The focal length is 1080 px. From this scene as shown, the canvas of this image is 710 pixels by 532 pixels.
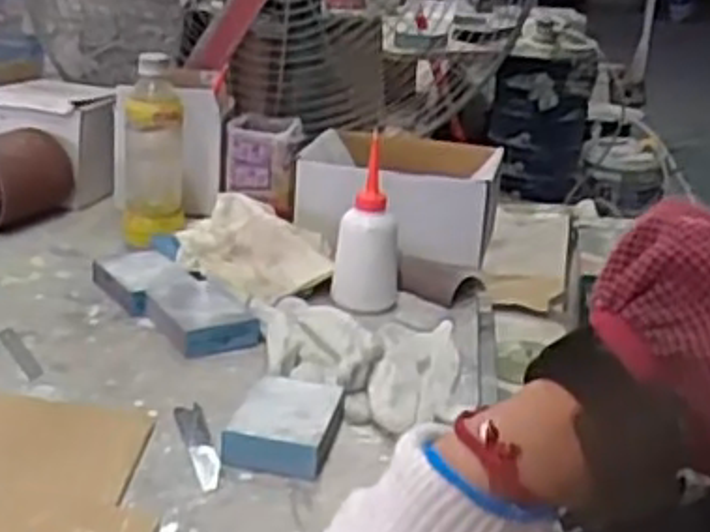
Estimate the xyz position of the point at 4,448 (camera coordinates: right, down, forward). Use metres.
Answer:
(-0.242, 0.126, 0.748)

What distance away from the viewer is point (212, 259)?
3.525 feet

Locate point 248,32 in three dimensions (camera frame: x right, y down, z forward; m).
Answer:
(-0.142, -0.310, 1.417)

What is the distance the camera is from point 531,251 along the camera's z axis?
1985 millimetres

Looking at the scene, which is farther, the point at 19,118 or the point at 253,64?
the point at 253,64

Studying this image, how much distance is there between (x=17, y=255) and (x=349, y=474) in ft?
1.670

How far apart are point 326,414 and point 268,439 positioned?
54mm

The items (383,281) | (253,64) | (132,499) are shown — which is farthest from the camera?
(253,64)

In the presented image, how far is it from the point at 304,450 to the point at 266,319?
0.734ft

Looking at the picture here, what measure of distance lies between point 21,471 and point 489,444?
0.460 metres

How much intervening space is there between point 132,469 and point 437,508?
44.2 centimetres

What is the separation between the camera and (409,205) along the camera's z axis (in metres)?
1.179

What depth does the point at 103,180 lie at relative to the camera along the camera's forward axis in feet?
4.320

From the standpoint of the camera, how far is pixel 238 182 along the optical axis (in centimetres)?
125.2

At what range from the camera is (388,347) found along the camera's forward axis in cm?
91.3

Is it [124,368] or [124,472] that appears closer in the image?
[124,472]

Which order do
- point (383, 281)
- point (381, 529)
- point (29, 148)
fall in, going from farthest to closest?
point (29, 148) → point (383, 281) → point (381, 529)

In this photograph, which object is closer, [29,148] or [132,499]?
[132,499]

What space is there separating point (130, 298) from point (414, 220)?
0.341 m

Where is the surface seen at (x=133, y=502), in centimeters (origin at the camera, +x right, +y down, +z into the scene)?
(-14.5, 15.4, 71.6)

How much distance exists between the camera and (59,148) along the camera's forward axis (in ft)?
4.056

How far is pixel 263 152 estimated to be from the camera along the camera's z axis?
125.4cm

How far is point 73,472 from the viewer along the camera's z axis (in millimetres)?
733
